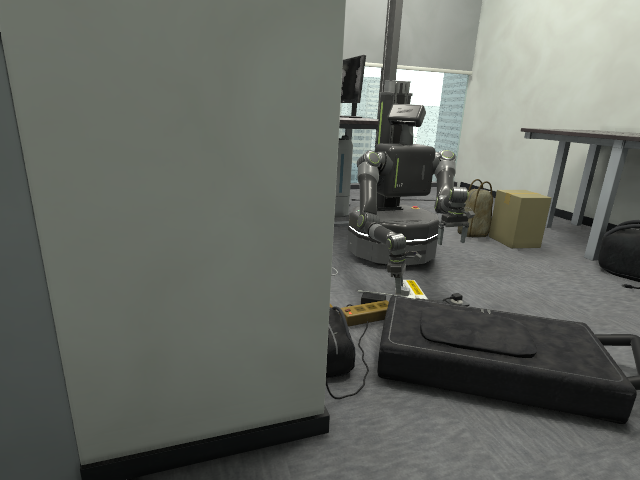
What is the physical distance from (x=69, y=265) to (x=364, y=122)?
2061 mm

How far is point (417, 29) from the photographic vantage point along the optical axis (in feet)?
13.29

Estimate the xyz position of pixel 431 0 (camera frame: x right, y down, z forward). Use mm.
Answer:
(1110, -2384, 4006)

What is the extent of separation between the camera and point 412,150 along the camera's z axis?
6.893 ft

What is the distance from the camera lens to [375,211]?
1966 mm

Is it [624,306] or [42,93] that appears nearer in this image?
[42,93]

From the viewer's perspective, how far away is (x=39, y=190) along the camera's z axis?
0.70 metres

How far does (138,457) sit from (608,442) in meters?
1.20

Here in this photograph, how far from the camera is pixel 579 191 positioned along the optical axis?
3218 millimetres

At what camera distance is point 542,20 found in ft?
11.67

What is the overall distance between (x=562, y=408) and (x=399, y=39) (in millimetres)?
3704

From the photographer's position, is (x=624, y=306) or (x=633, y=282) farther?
(x=633, y=282)

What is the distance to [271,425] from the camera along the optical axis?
1.01 metres

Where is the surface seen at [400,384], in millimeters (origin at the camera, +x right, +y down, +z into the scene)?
(255, 458, 1276)

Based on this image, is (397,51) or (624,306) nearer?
(624,306)

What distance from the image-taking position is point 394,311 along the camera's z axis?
1.48 metres

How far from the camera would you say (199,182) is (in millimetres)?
779

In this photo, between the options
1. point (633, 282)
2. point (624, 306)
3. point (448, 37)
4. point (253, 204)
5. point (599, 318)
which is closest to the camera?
point (253, 204)

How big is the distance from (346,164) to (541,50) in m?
2.15

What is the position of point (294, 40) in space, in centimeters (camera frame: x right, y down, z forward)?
(-4.8, -37.4, 75.5)

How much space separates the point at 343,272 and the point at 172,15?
1597mm

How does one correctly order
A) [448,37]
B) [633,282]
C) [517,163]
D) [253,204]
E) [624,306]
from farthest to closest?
1. [448,37]
2. [517,163]
3. [633,282]
4. [624,306]
5. [253,204]

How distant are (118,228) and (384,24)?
3926mm
